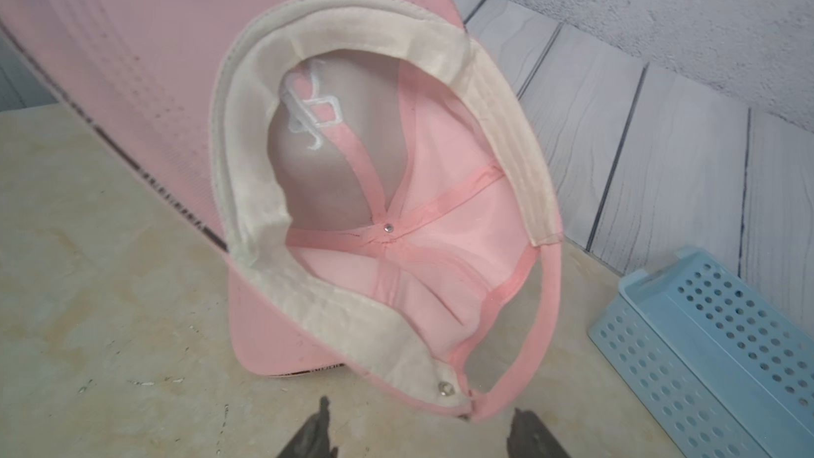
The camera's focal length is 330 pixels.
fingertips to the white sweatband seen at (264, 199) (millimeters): 104
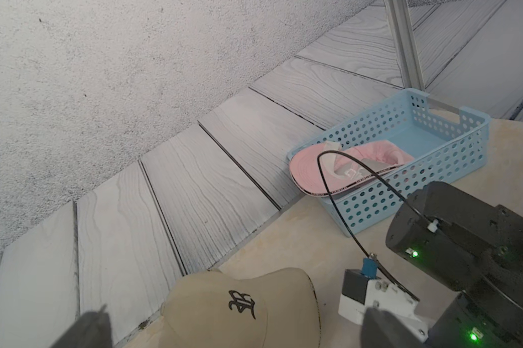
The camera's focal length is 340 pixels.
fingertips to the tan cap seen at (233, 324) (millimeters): 382
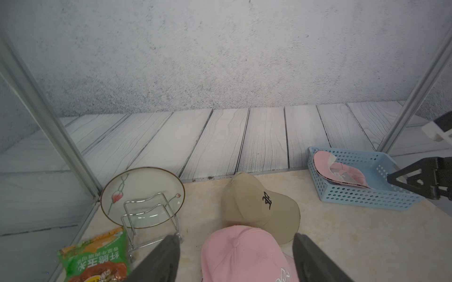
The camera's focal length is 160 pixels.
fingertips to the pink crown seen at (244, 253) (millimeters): 245
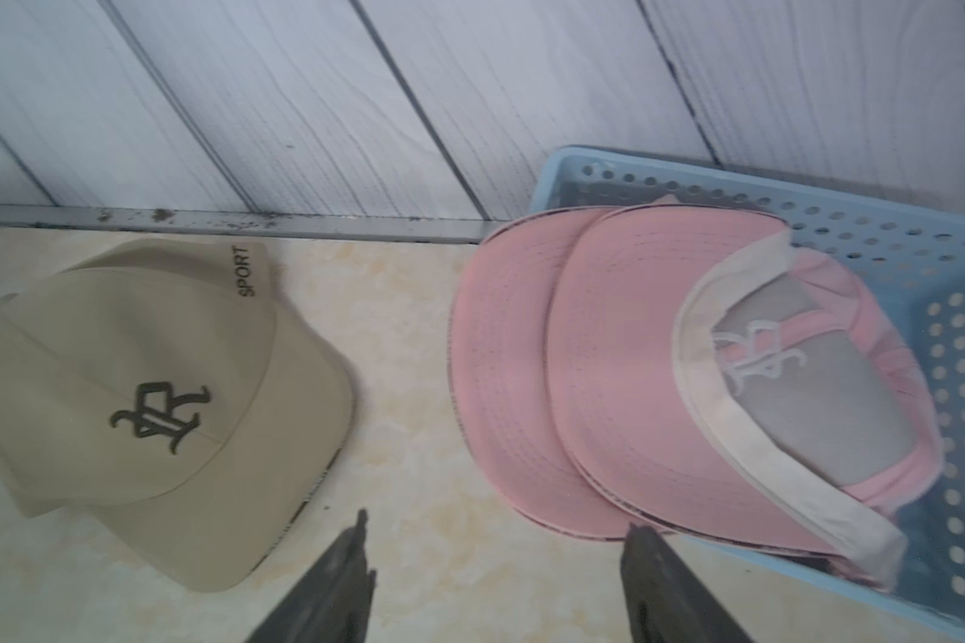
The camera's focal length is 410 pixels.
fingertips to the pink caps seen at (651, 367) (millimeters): 147
